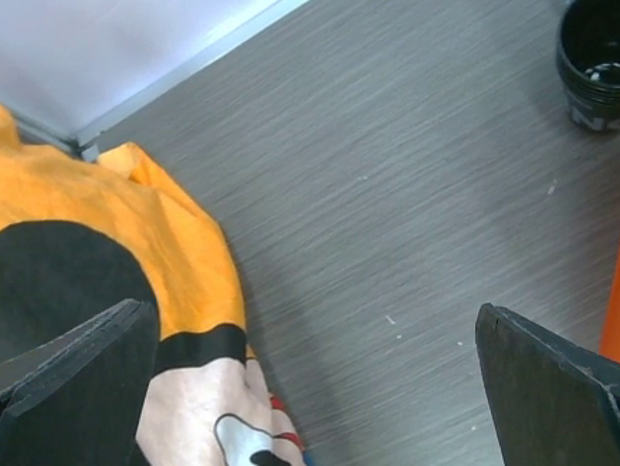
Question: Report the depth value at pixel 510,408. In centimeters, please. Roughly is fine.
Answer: 12

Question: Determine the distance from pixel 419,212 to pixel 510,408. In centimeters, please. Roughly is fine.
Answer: 42

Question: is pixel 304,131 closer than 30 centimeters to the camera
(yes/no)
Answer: No.

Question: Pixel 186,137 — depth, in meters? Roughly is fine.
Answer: 0.66

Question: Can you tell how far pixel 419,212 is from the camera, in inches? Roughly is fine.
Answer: 21

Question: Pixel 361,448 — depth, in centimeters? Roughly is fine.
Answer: 51

